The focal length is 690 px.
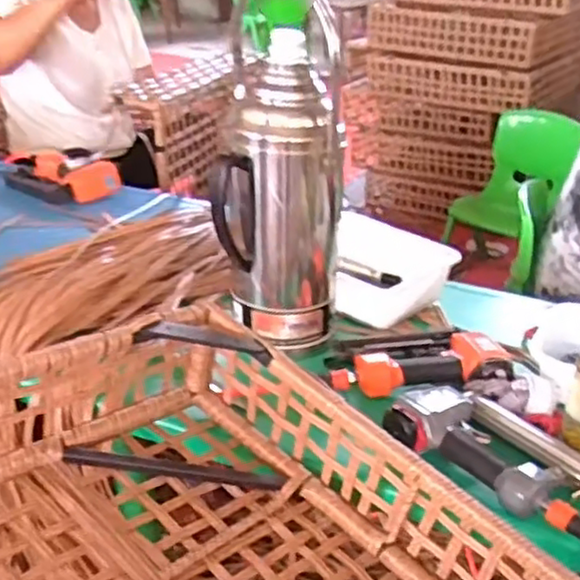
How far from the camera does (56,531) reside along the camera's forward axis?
63.6 cm

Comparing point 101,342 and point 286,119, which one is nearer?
point 101,342

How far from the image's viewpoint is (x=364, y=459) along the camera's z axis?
2.261 ft

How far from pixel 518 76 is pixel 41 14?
1662 millimetres

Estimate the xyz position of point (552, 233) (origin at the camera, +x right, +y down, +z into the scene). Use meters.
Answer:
(0.586, -0.117, 1.554)

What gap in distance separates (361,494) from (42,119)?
1732mm

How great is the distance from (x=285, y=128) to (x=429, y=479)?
19.09 inches

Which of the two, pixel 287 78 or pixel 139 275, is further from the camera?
pixel 139 275

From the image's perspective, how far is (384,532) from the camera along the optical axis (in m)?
0.682

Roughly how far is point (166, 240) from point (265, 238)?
11.74 inches

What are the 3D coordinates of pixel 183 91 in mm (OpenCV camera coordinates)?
(-262, -483, 1957)

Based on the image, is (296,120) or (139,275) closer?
(296,120)

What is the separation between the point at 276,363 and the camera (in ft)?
2.401

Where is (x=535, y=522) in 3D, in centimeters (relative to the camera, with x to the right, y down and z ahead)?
(25.8, 24.2, 67.6)

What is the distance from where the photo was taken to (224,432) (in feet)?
2.695

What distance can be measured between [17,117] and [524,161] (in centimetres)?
157.7

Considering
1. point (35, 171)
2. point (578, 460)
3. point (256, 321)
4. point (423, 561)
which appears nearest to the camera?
point (423, 561)

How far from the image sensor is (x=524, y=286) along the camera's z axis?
1.608m

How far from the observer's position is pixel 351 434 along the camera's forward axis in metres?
0.676

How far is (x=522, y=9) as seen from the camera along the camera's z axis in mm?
2659

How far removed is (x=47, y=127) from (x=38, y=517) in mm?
1665

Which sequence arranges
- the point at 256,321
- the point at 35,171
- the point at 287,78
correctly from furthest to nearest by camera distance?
1. the point at 35,171
2. the point at 256,321
3. the point at 287,78

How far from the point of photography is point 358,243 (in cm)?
128.6
